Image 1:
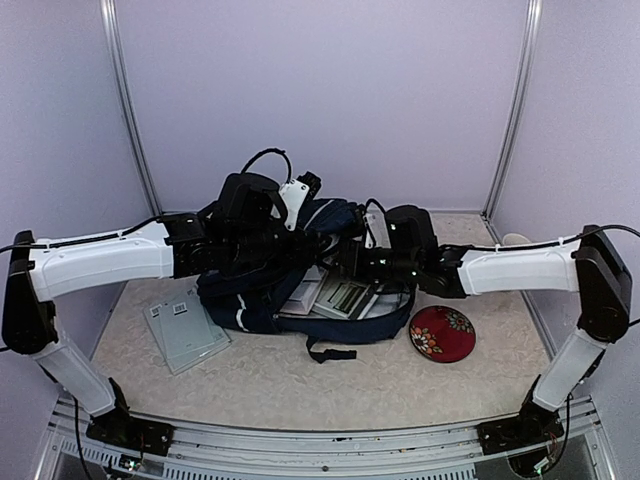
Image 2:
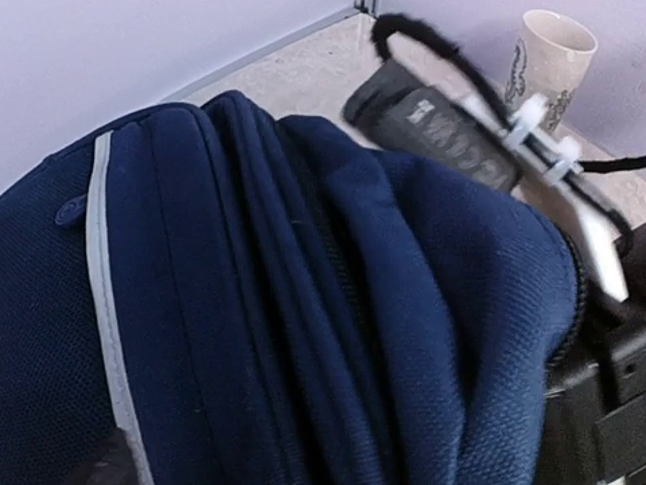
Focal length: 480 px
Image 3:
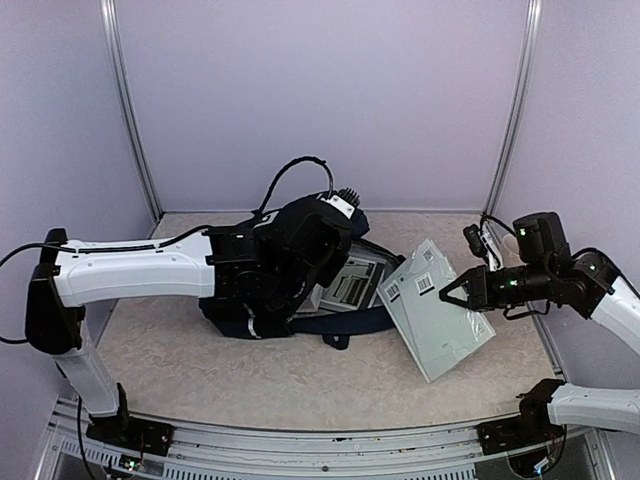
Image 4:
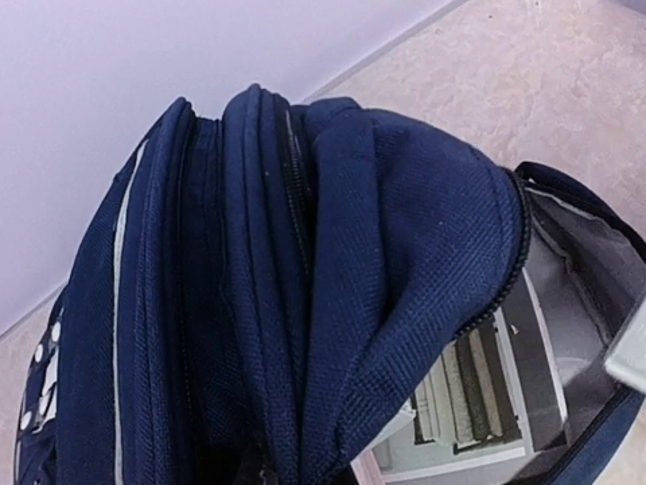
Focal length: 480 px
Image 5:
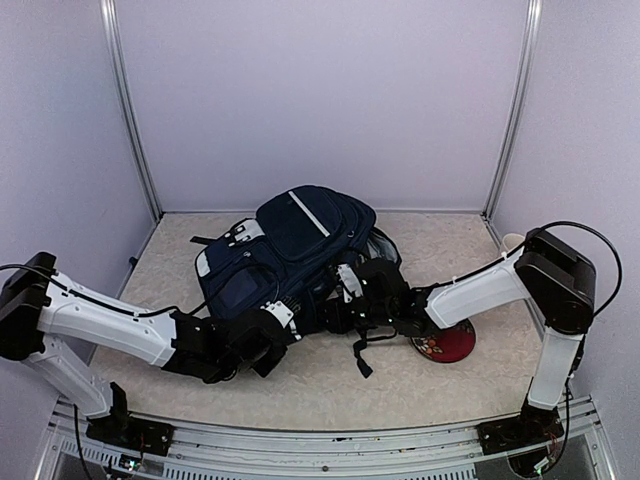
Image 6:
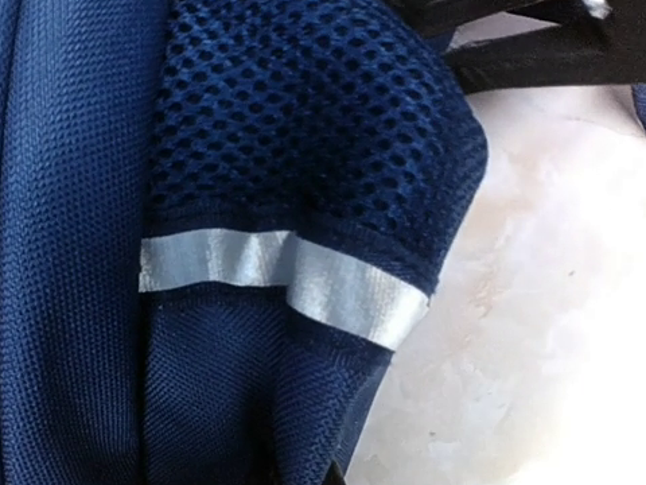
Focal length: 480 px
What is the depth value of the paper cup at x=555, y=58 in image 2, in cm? 44.6
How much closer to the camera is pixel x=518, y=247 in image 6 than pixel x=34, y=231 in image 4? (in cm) 36.7
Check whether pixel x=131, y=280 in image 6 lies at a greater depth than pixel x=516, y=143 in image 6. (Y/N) N.
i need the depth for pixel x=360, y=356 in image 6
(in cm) 7.7
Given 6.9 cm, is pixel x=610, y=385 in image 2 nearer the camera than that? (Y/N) N.
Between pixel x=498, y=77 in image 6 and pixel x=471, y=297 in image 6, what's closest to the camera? pixel x=498, y=77 in image 6
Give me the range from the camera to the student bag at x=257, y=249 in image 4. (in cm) 9.4
